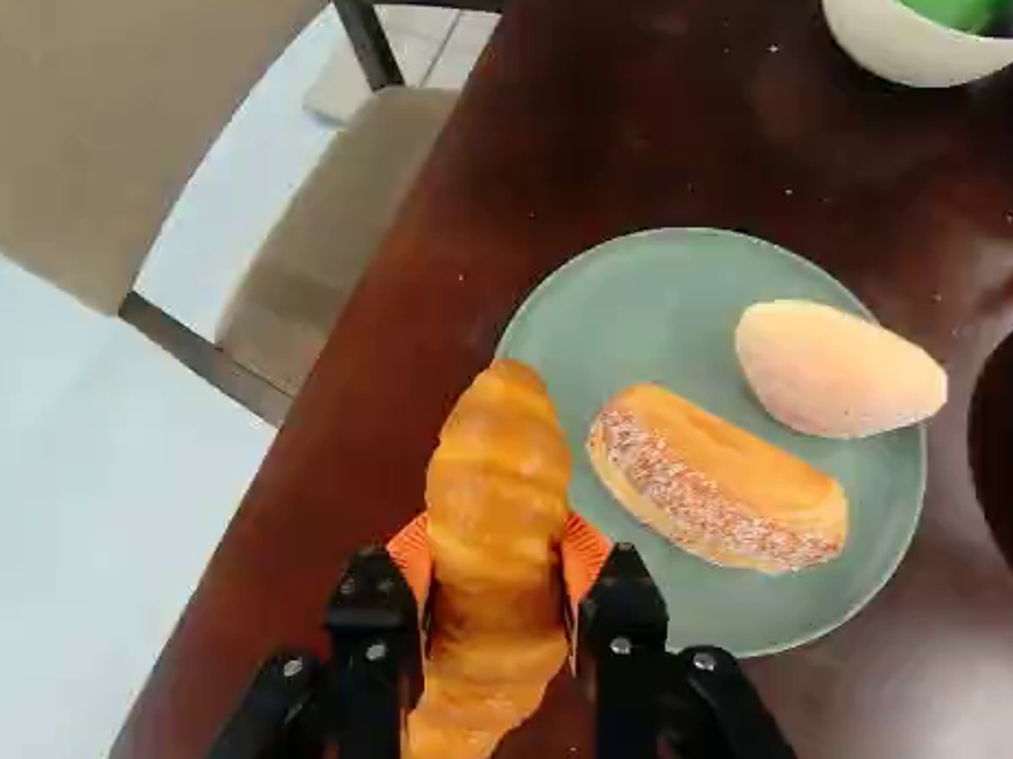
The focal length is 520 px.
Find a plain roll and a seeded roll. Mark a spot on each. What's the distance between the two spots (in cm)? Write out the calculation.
Plain roll: pixel (839, 366), depth: about 27.5 cm
Seeded roll: pixel (718, 486), depth: about 25.3 cm
Gap across the image: about 9.6 cm
Depth gap = 27.5 - 25.3 = 2.2 cm
Straight-line distance = sqrt(gap across the image^2 + depth gap^2) = sqrt(9.6^2 + 2.2^2) = 9.8 cm
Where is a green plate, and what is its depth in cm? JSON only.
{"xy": [653, 287], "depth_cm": 33.4}
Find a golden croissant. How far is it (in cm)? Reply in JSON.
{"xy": [502, 477], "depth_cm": 15.9}
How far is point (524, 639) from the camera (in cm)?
15.5
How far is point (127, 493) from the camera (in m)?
1.037
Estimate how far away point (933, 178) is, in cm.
36.0
